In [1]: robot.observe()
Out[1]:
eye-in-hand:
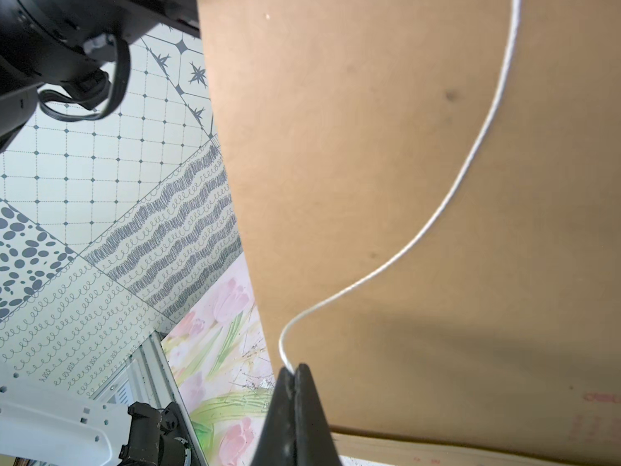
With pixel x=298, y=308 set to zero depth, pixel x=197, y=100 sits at four hundred forty-five millimetres.
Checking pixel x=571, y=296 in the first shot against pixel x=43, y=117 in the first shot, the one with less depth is pixel x=571, y=296 in the first shot.
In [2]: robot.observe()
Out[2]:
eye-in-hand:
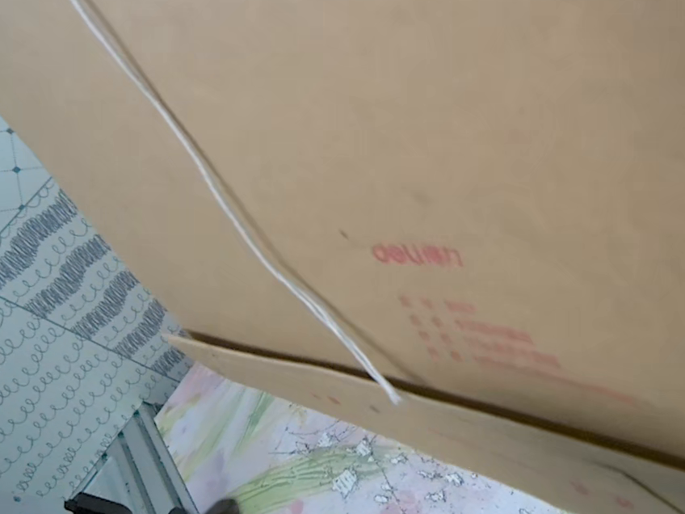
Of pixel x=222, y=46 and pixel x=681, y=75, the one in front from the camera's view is pixel x=681, y=75.
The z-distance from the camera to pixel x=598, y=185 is seventy-three millimetres.
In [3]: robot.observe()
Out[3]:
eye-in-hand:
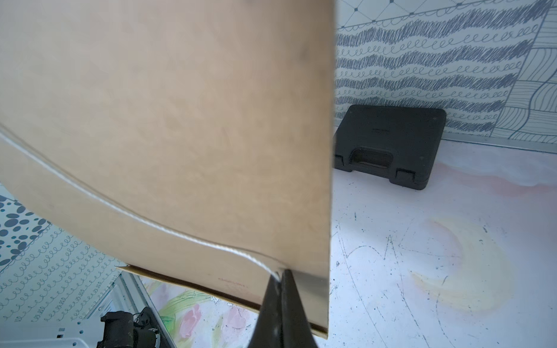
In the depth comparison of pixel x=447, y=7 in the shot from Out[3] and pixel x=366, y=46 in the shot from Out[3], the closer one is pixel x=447, y=7 in the shot from Out[3].
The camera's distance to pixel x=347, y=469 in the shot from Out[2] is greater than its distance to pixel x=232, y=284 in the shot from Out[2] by three hundred thirty millimetres.
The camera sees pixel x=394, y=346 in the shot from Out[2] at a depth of one hundred fifty-one millimetres.
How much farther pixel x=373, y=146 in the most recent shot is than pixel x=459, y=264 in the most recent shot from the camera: one hundred twenty-six millimetres.
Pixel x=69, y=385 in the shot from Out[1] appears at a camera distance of five hundred ninety-three millimetres.
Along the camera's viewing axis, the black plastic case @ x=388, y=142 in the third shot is four hundred seventy-two millimetres out.
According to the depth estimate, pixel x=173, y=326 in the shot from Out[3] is five hundred fifteen millimetres from the camera.
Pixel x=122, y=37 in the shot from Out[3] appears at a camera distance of forty millimetres.
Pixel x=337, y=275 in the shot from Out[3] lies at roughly four hundred twenty-six millimetres from the camera.
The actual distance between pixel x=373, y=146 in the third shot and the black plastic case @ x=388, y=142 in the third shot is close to thirty-four millimetres.
